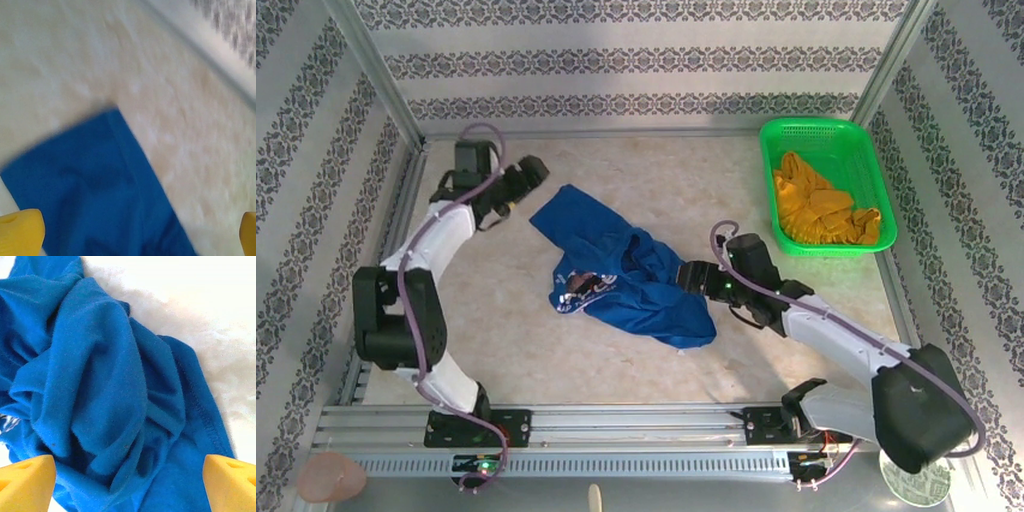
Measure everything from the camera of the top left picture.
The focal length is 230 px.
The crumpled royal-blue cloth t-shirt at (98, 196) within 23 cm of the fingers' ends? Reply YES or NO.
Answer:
YES
